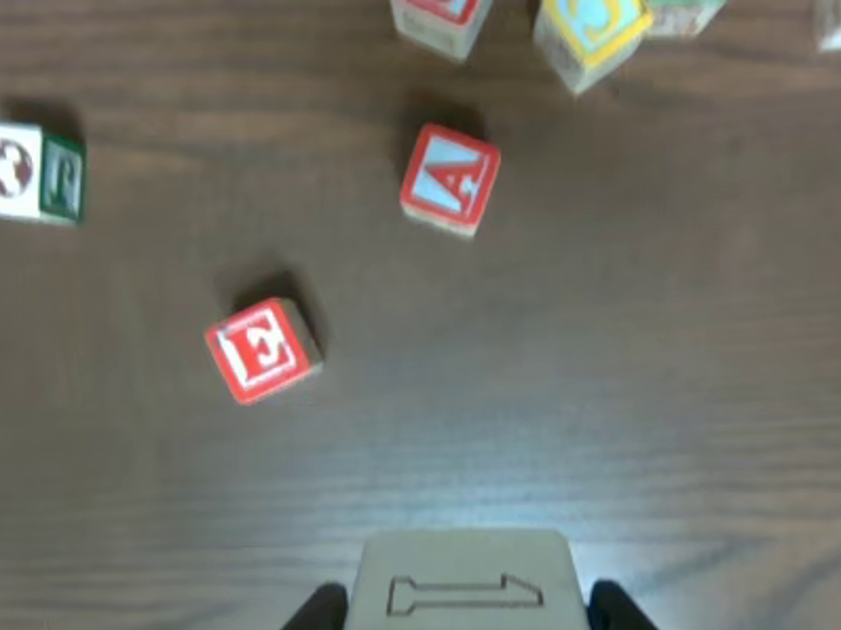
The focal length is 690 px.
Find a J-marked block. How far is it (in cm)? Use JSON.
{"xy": [20, 168], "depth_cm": 24.5}
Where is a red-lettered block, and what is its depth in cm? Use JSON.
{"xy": [265, 351], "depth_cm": 25.1}
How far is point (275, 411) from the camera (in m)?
0.284
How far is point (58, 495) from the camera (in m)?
0.287
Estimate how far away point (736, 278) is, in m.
0.279
